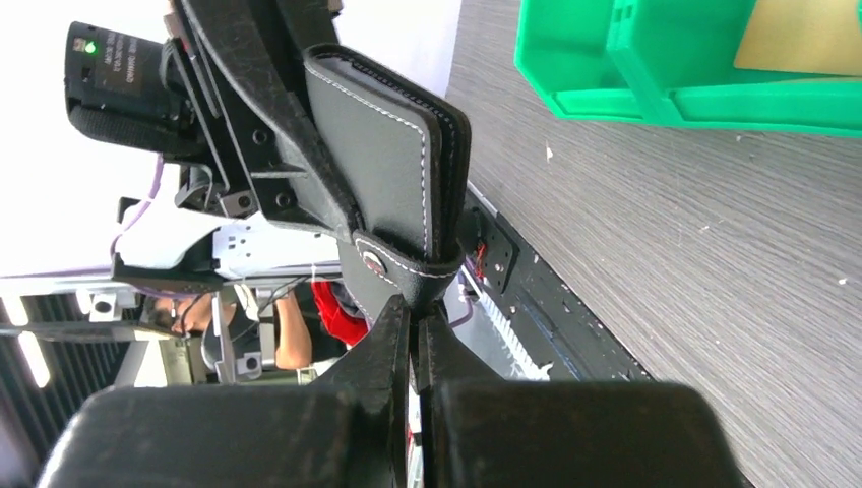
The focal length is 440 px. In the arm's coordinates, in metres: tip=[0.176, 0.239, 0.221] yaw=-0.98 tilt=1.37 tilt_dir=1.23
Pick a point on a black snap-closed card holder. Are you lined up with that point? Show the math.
Black snap-closed card holder: pixel (393, 131)
Going straight down, the gripper lands at: (821, 288)
Error right in the image ~ 0.035 m (measured parallel to the ground, though from here the point appears left of the landing spot)
Error up in the image ~ 0.047 m
Image right, in the arm's axes = (cos(yaw), sin(yaw)) = (cos(-0.98), sin(-0.98)) = (0.557, -0.830)
Image up, in the arm's axes = (-sin(yaw), cos(yaw)) = (0.830, 0.557)
Move = error right * image right + error up * image up = 0.035 * (0.557, -0.830) + 0.047 * (0.830, 0.557) = (0.059, -0.003) m
Target = tip + move = (0.176, 0.239) + (0.059, -0.003) = (0.235, 0.236) m
Distance to move = sqrt(0.059**2 + (-0.003)**2) = 0.059 m
Lined up (within 0.02 m)? 0.059 >= 0.02, so no
